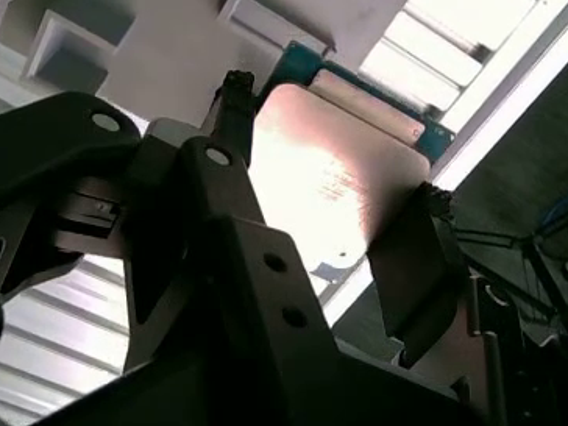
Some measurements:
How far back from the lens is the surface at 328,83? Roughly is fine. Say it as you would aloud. thirteen centimetres
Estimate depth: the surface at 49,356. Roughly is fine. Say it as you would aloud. forty-four centimetres
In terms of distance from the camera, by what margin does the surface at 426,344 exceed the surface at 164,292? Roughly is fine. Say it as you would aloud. two centimetres
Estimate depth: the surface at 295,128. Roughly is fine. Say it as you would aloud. fourteen centimetres
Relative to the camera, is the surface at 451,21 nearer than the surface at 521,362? no
